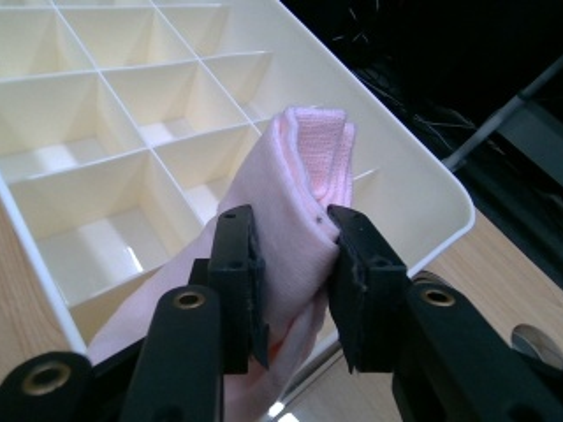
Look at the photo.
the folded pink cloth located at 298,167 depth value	3.6 inches
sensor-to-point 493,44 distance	54.8 inches
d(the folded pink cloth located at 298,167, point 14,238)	6.3 inches
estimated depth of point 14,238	6.9 inches
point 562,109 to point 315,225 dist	62.2 inches
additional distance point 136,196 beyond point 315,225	4.4 inches
